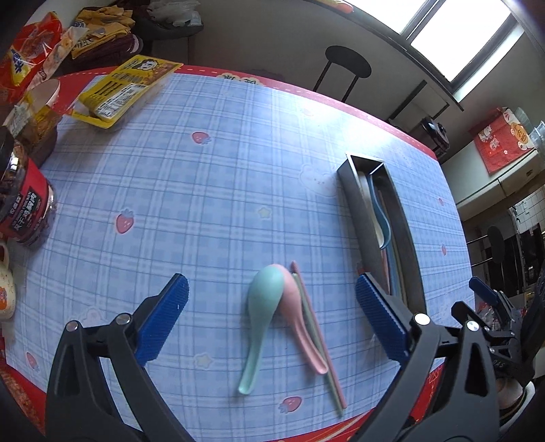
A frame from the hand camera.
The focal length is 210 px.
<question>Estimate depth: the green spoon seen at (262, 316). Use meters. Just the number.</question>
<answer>0.195</answer>
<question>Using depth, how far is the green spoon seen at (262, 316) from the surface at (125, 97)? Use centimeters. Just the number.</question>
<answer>35.4</answer>
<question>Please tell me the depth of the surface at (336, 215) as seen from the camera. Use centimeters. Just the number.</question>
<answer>30.2</answer>
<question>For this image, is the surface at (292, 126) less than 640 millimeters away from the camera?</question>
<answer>Yes</answer>
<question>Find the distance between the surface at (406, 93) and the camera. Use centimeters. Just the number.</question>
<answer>103.0</answer>
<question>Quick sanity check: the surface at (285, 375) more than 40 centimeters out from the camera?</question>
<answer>No</answer>
